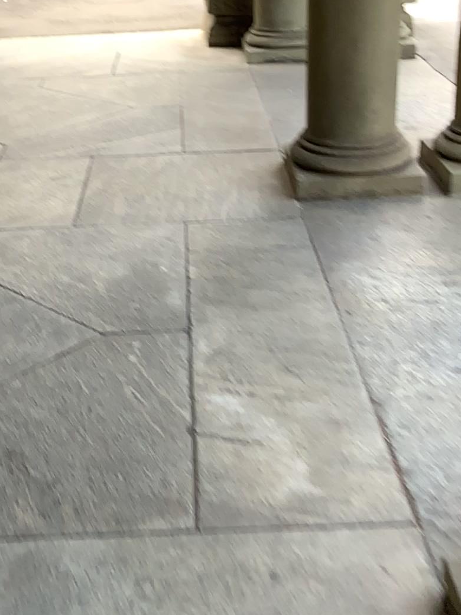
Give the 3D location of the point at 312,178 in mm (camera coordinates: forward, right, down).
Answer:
(4190, 367, -574)

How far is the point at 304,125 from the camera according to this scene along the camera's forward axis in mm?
4320

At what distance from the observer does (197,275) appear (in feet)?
11.5

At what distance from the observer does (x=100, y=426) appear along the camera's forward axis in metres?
2.64

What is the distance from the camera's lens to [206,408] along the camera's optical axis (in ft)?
8.90

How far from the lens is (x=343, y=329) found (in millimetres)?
3123

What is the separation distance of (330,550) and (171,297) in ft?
4.49

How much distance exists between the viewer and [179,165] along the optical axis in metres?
4.63

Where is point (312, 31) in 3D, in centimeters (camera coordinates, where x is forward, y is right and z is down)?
(411, 37, -122)

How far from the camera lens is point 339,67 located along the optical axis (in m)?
4.06

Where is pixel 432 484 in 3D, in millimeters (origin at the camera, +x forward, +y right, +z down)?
(2382, 489, 424)

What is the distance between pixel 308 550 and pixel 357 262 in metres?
1.60

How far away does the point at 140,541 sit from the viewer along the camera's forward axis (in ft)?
7.28

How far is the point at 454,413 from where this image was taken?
2.66m
